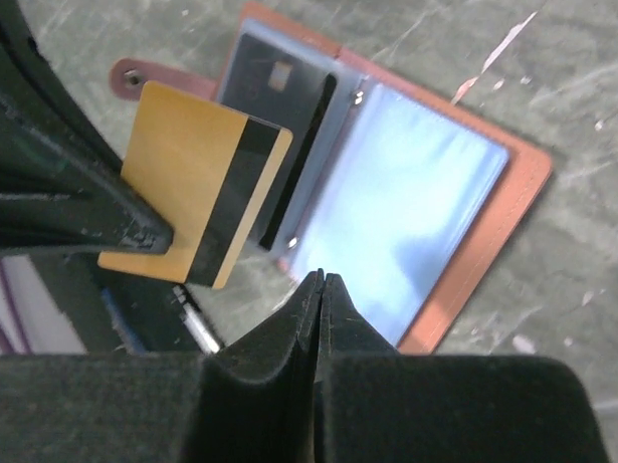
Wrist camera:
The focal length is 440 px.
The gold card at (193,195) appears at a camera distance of 17 cm.
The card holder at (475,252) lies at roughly 16 cm from the camera.
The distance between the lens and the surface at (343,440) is 3 cm.
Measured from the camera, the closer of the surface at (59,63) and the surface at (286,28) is the surface at (286,28).
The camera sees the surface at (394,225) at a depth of 17 cm.
